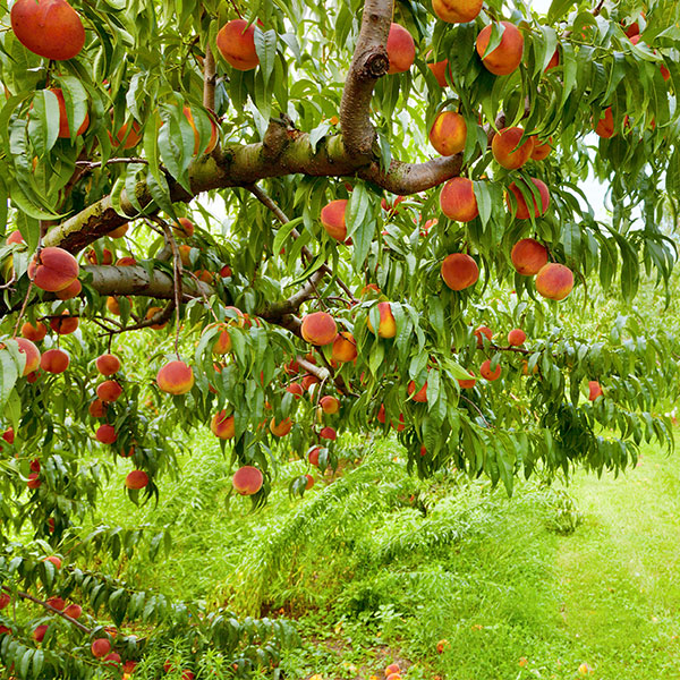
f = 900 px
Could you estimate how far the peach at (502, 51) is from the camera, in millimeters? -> 1203 millimeters, roughly.
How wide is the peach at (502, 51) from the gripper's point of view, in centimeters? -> That'd be about 7 centimeters.
